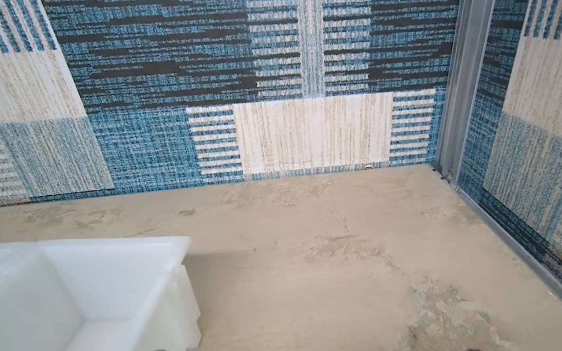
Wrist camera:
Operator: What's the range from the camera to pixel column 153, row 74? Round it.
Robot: Looks like 0.46 m.
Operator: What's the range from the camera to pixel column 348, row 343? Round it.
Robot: Looks like 0.22 m.
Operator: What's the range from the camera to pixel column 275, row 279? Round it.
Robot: Looks like 0.29 m.
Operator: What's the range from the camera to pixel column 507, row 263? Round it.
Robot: Looks like 0.27 m.
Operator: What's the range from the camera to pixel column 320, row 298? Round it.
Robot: Looks like 0.27 m.
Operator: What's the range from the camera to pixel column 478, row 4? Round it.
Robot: Looks like 0.39 m.
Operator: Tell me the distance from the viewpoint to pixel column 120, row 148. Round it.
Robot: Around 0.50 m.
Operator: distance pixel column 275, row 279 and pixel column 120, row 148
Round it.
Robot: My estimate is 0.35 m.
